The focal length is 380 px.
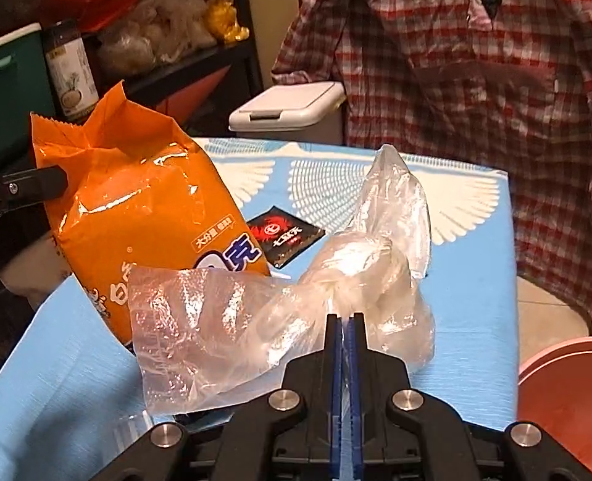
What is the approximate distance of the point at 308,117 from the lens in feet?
2.212

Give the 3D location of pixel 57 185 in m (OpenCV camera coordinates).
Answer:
(-0.137, -0.030, 0.184)

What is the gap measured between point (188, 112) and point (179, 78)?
12.6cm

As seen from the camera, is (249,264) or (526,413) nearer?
(249,264)

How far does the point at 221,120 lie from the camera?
3.119 ft

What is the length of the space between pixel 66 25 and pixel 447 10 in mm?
654

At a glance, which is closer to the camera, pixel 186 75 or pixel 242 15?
pixel 186 75

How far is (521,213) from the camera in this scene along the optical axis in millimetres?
660

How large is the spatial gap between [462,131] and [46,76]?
76.1 cm

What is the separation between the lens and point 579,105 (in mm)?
427

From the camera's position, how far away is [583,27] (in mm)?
340

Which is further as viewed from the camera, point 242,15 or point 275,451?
point 242,15

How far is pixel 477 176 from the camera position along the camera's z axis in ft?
1.463

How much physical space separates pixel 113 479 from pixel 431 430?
6.2 centimetres

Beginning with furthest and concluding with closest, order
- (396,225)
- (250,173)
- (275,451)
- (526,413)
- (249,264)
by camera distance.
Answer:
(250,173) → (526,413) → (249,264) → (396,225) → (275,451)

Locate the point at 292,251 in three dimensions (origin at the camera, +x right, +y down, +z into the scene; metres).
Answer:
(-0.004, 0.012, 0.397)

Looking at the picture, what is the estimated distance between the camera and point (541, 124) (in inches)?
20.06

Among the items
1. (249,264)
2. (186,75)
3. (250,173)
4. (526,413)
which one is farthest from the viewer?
(186,75)

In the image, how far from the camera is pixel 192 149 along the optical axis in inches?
9.46

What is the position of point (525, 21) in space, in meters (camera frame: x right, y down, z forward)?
(0.360, -0.359, 0.455)

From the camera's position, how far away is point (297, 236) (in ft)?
1.364

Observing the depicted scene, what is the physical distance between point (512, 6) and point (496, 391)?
585mm

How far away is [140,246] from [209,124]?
2.556 ft
